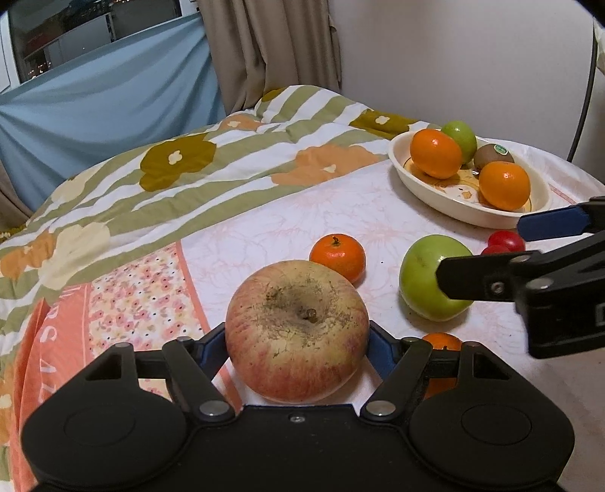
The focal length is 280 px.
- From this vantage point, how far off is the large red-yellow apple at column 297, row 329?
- 11.0 cm
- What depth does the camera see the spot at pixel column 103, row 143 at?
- 101.4 cm
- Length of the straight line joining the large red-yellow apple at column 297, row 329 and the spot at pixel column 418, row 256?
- 8.9 cm
